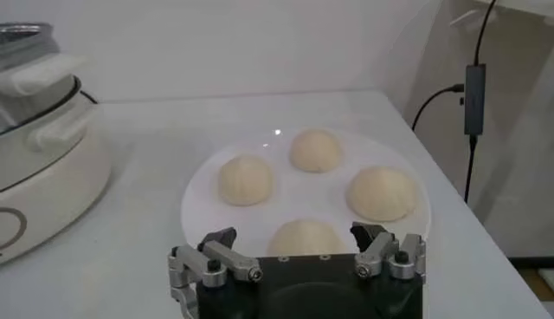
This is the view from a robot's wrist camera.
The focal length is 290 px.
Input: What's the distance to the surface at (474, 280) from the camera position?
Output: Approximately 0.285 m.
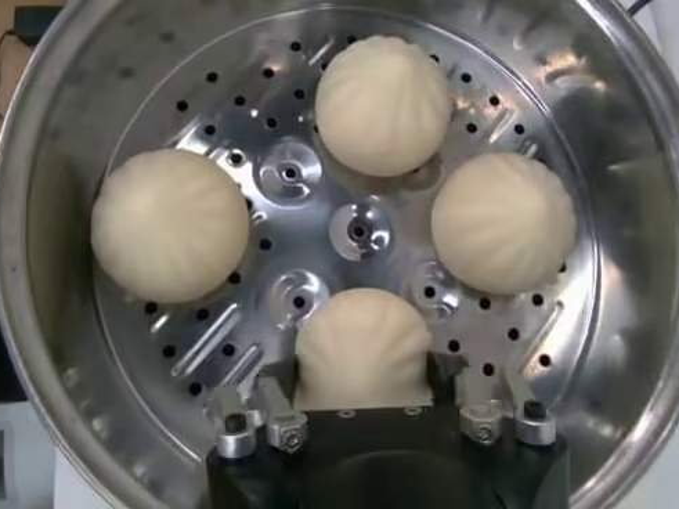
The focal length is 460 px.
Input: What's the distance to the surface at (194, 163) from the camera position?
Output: Approximately 0.223 m.
